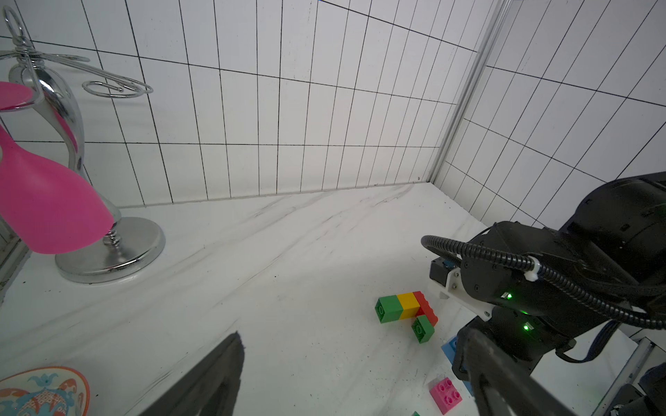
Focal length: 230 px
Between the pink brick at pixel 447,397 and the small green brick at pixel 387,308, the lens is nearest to the pink brick.
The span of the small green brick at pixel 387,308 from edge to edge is 4.8 cm.
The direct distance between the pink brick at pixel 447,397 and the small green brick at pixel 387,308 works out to 37.0 cm.
